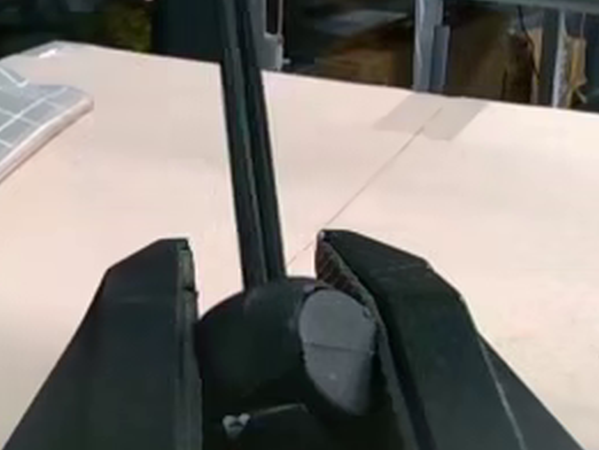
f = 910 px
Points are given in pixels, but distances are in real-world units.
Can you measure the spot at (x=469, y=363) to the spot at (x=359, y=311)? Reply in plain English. They're about 0.010 m apart.
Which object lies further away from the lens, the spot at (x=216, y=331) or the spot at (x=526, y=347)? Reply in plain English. The spot at (x=526, y=347), I'd say.
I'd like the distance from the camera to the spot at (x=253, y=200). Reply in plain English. Somewhere near 0.103 m.
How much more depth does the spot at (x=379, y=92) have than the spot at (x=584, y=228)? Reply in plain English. It's 0.223 m farther away.
